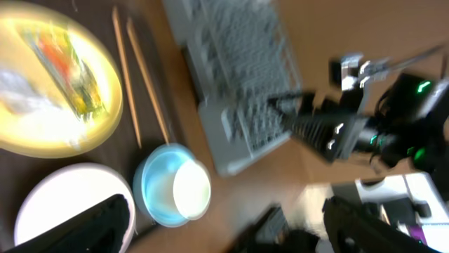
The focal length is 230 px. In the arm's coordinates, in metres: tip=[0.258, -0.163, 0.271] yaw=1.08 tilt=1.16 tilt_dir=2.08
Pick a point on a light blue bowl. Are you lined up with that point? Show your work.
Light blue bowl: at (170, 154)
Where the gripper would land if it went straight down: (38, 218)
Gap right in the image ≈ 0.155 m
Gap up in the image ≈ 0.107 m
Image right, in the arm's axes = (cos(yaw), sin(yaw)) = (cos(1.08), sin(1.08)) = (0.471, 0.882)
Image up, in the arm's axes = (-sin(yaw), cos(yaw)) = (-0.882, 0.471)
Move = gap right · image right + gap up · image up = 0.155 · (0.471, 0.882) + 0.107 · (-0.882, 0.471) = (-0.021, 0.187) m
Goal = tip + move = (0.258, -0.163) + (-0.021, 0.187) = (0.237, 0.024) m
Distance to move = √((-0.021)² + 0.187²) = 0.188 m
Lined up (within 0.02 m)? 0.188 ≥ 0.02, so no
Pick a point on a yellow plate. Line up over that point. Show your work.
Yellow plate: at (39, 134)
Where the gripper would land if it went straight down: (38, 218)
Gap right in the image ≈ -0.022 m
Gap up in the image ≈ 0.095 m
Image right, in the arm's axes = (cos(yaw), sin(yaw)) = (cos(1.08), sin(1.08)) = (0.471, 0.882)
Image up, in the arm's axes = (-sin(yaw), cos(yaw)) = (-0.882, 0.471)
Move = gap right · image right + gap up · image up = -0.022 · (0.471, 0.882) + 0.095 · (-0.882, 0.471) = (-0.094, 0.025) m
Goal = tip + move = (0.258, -0.163) + (-0.094, 0.025) = (0.164, -0.138) m
Distance to move = √((-0.094)² + 0.025²) = 0.097 m
Lined up to begin with (within 0.02 m)? 0.097 ≥ 0.02, so no
